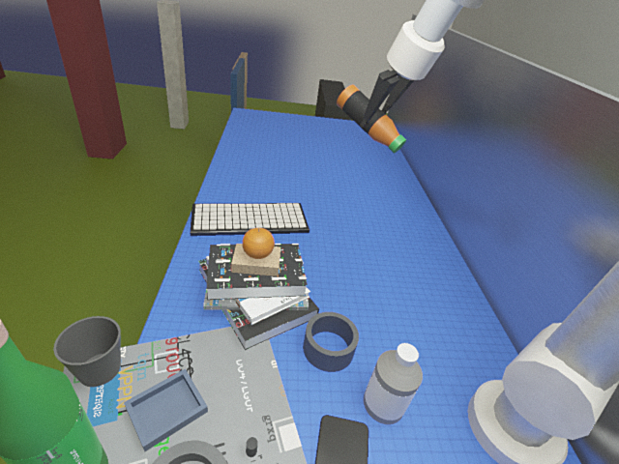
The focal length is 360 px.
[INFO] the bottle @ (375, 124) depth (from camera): 60.4 cm
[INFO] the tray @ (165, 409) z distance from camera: 54.5 cm
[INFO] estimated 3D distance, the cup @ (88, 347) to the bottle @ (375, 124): 59.9 cm
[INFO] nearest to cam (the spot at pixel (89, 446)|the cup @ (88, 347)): the spot at pixel (89, 446)
